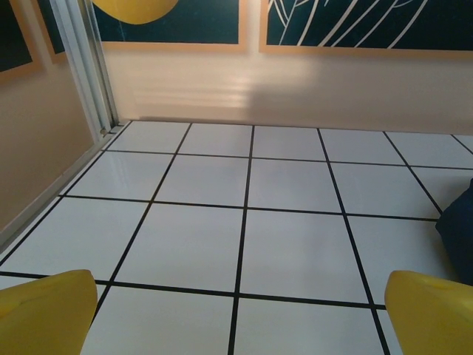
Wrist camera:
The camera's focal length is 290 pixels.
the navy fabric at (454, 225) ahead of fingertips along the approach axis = 13 centimeters
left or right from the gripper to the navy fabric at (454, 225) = right
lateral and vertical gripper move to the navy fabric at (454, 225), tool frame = 18 centimeters right, then 7 centimeters down
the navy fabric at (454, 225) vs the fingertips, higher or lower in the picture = higher
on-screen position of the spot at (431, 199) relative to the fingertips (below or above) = above
